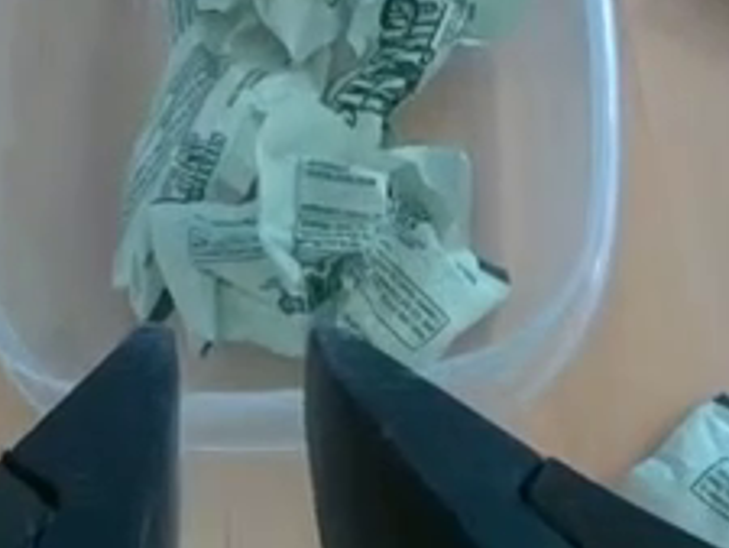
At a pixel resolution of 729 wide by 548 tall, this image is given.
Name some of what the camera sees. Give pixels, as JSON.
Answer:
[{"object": "clear bin", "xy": [558, 14]}]

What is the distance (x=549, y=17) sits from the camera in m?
0.201

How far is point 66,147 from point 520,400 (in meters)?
0.097

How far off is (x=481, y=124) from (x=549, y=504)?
0.127 m

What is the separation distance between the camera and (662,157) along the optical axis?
0.622ft

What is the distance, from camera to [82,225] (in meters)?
0.197

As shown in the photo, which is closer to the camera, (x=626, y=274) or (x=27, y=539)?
(x=27, y=539)

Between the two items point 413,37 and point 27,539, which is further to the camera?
point 413,37

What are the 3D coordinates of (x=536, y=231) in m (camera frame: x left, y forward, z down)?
(-0.028, 0.187, -0.007)

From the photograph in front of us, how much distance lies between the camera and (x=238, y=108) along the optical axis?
175 millimetres

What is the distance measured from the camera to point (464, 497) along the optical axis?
2.96 inches

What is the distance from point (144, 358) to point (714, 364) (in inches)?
4.30

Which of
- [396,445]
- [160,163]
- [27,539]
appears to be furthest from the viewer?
[160,163]

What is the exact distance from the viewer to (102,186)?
199 millimetres

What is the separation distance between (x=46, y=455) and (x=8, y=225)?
0.441ft

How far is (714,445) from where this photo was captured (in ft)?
0.553

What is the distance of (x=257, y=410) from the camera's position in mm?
176

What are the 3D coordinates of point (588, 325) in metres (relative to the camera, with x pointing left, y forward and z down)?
(-0.035, 0.181, 0.008)
